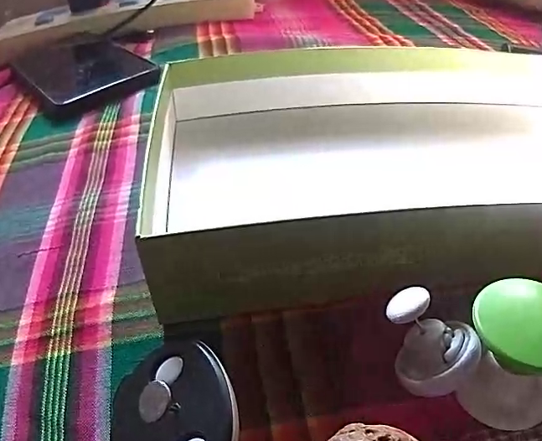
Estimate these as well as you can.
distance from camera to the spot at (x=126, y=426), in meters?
0.123 meters
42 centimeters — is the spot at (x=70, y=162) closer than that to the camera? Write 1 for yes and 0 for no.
1
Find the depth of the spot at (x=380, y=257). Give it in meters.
0.160 meters
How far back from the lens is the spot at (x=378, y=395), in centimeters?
13.9 centimeters
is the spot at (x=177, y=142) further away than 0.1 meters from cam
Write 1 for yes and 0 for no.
1
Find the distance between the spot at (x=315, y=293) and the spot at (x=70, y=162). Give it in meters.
0.161 meters
